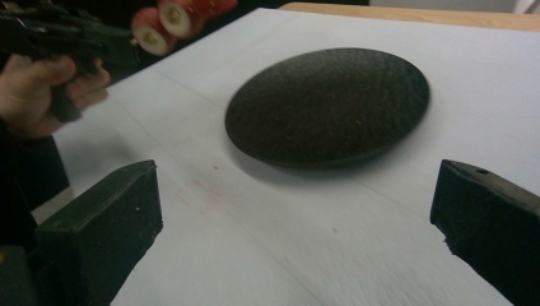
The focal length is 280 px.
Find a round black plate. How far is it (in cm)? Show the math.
Location: (331, 106)
Endpoints: (228, 108), (427, 108)
Apparent size = 427 − 228 = 199 px
Actual size ≈ 20.0 cm
Depth = focal length × actual size / apparent size = 280 × 20.0 / 199 = 28.1 cm
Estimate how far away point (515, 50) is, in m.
0.307
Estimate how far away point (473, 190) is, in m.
0.074
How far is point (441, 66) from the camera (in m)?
0.316
